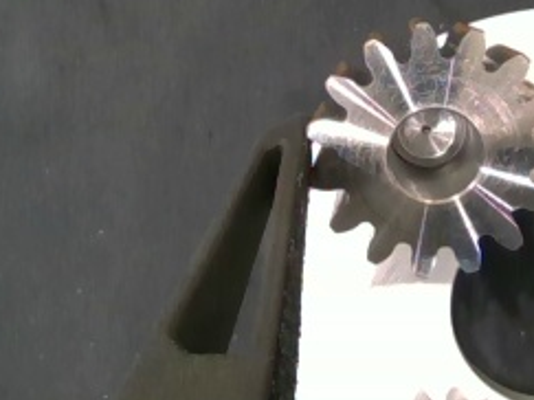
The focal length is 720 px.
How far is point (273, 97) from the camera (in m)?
0.169
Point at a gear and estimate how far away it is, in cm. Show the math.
Position in the image: (442, 143)
Edge pixels: (410, 35), (472, 269)
Apparent span = √((472 − 410)² + (269 − 35)²) = 242 px
True span ≈ 3.7 cm
Depth = focal length × true span / apparent span = 720 × 3.7 / 242 = 11.0 cm
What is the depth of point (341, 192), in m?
0.112
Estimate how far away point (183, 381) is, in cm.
7.3
